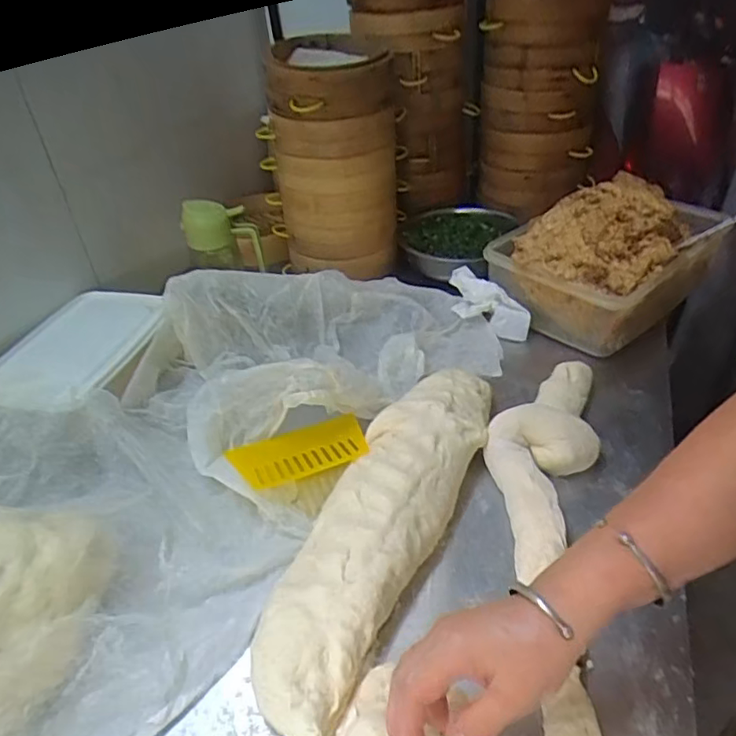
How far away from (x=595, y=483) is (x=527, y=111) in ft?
1.956

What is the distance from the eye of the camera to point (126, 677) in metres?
0.441

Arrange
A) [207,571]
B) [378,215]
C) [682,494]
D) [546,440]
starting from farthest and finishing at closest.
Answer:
1. [378,215]
2. [546,440]
3. [207,571]
4. [682,494]

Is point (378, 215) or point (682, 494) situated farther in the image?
point (378, 215)

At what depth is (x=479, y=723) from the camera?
0.328 meters

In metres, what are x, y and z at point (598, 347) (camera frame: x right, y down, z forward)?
(0.287, -0.025, 0.727)

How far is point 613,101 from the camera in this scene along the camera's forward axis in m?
2.035

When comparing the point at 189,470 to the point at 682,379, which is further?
the point at 682,379

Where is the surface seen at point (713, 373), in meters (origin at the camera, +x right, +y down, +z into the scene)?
(0.691, 0.010, 1.165)

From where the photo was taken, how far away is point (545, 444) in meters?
0.570

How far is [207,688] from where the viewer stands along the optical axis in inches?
17.58

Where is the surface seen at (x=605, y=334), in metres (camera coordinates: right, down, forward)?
(0.290, -0.041, 0.711)

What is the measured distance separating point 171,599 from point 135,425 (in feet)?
0.706

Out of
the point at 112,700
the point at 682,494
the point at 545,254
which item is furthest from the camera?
the point at 545,254

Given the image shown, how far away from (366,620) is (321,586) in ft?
0.142

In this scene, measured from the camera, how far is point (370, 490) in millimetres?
524

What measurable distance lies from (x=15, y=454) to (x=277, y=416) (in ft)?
0.856

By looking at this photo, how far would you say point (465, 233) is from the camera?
0.921 meters

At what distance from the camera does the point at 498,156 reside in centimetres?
93.3

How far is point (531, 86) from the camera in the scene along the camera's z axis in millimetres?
882

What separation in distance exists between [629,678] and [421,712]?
0.649ft

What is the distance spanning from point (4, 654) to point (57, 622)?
38mm

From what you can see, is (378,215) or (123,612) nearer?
(123,612)
